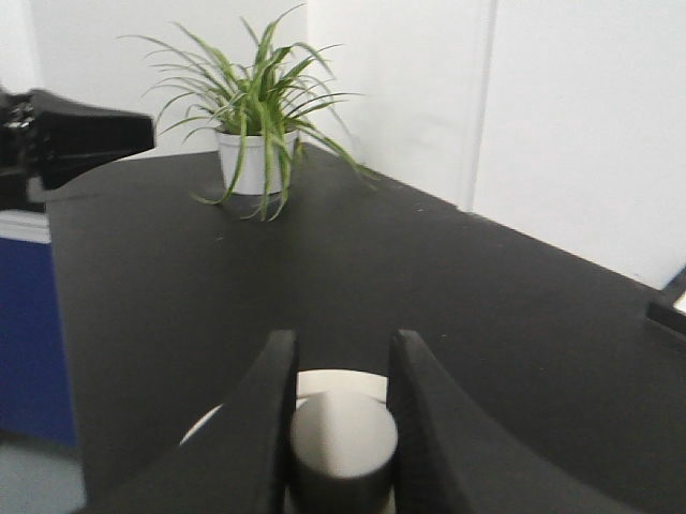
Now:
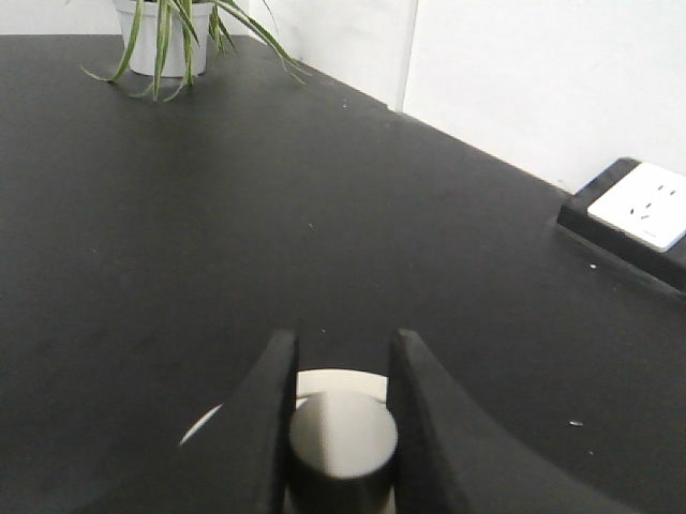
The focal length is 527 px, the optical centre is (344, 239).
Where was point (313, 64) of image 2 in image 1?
[380, 170]
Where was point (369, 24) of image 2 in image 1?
[433, 137]
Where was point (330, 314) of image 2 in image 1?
[496, 417]
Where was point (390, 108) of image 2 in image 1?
[460, 209]
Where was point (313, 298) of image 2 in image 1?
[476, 403]
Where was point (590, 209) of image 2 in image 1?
[675, 304]
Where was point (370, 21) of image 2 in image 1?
[434, 136]
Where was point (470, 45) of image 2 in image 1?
[536, 159]
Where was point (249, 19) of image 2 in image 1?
[324, 138]
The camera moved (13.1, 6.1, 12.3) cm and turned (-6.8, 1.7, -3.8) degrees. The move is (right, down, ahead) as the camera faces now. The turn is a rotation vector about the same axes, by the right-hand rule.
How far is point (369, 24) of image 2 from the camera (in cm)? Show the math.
Match in image 1: (433, 137)
Lens distortion: small
With the camera's turn undone = (433, 137) rotated by (6.8, -1.7, 3.8) degrees = (428, 77)
Shift in x = 428 - 369 = 59 px
Pixels from centre = 428 - 344 = 84 px
Depth = (focal length × move right - pixels from centre × move ahead) / shift = (527 × 13.1 - 84 × 12.3) / 59 = (6903.7 - 1033.2) / 59 = 5870.5 / 59 = 99.5 cm
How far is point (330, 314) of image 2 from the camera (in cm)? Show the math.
Match in image 1: (496, 417)
Lens distortion: small
With the camera's turn undone = (496, 417) rotated by (6.8, -1.7, 3.8) degrees = (465, 357)
Shift in x = 465 - 330 = 135 px
Pixels from centre = 465 - 344 = 121 px
Depth = (focal length × move right - pixels from centre × move ahead) / shift = (527 × 13.1 - 121 × 12.3) / 135 = (6903.7 - 1488.3) / 135 = 5415.4 / 135 = 40.1 cm
